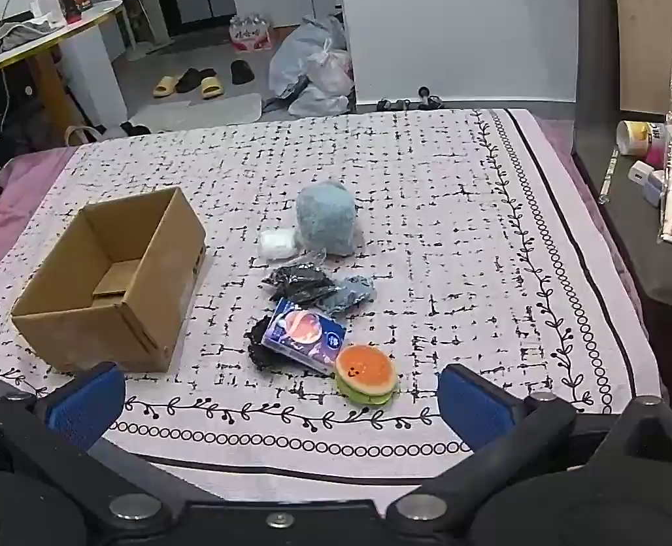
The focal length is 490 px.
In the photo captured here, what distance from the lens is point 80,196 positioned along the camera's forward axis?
0.78 meters

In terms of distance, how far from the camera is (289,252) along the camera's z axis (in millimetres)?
570

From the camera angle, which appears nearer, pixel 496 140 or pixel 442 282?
pixel 442 282

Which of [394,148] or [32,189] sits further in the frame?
[32,189]

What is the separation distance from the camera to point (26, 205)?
2.592 ft

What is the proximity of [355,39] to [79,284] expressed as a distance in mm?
1420

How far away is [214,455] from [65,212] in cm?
54.4

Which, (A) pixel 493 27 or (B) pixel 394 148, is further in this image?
(A) pixel 493 27

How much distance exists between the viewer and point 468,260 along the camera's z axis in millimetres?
552

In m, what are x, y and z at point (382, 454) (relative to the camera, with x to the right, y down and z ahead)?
(0.041, 0.152, 0.390)

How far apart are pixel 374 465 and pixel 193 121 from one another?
189.2 centimetres

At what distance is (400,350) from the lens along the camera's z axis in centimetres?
46.2

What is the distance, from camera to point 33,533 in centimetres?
4.3

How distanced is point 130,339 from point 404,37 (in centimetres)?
153.1

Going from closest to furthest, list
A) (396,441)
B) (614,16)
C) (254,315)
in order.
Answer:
(396,441)
(254,315)
(614,16)

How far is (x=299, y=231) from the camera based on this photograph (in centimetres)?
58.5

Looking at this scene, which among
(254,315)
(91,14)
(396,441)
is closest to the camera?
(396,441)

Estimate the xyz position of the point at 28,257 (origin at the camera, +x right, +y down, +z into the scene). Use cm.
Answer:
(-48.0, -2.0, 65.7)

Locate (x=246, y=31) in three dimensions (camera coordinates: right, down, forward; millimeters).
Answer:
(-490, -1396, 2540)

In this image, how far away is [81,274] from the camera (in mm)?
542

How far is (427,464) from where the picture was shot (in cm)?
37.5

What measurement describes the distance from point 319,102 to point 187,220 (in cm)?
139.5

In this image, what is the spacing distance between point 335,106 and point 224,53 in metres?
1.27
